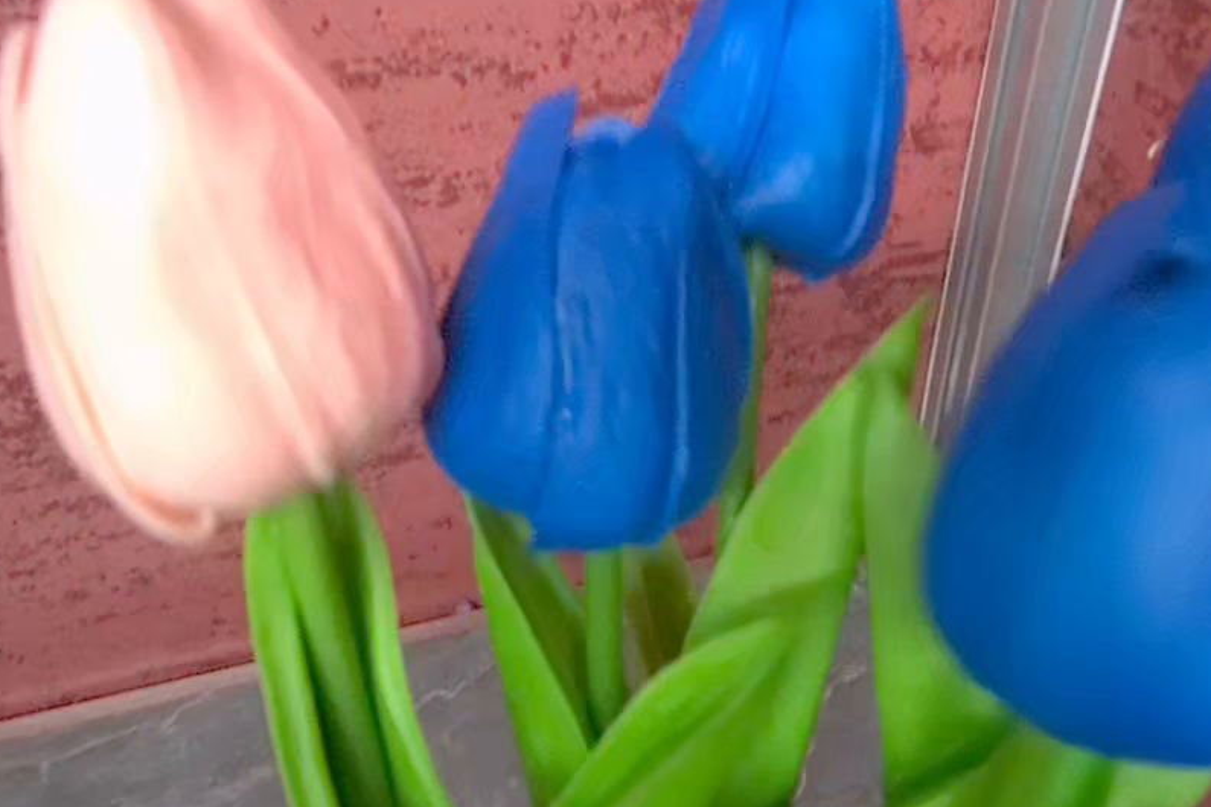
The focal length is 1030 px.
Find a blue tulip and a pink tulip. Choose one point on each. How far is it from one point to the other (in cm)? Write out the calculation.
Blue tulip: at (581, 416), depth ≈ 9.8 cm
Pink tulip: at (215, 264), depth ≈ 8.4 cm
Difference in the image plane ≈ 3.0 cm
Depth difference = 9.8 − 8.4 = 1.4 cm
Distance = √(difference in the image plane² + depth difference²) = √(3.0² + 1.4²) = 3.3 cm
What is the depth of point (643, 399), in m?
0.100
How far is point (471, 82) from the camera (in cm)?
33.3
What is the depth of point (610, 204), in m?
0.099
